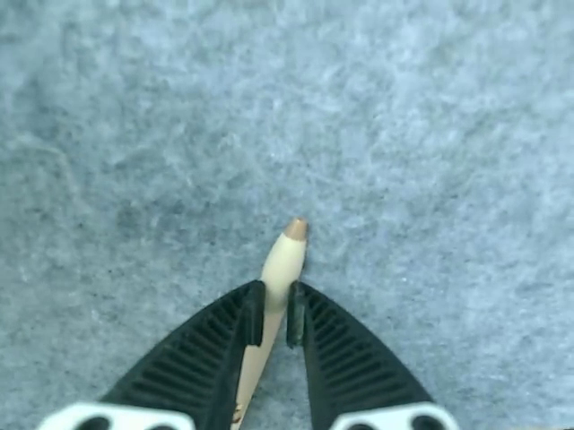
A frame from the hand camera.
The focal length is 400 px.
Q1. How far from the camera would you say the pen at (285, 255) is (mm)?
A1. 117 mm

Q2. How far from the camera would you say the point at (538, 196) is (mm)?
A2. 112 mm

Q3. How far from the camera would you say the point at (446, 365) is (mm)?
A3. 139 mm

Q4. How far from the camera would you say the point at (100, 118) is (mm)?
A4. 104 mm

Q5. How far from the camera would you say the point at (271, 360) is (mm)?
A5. 138 mm

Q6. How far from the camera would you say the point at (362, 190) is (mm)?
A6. 112 mm

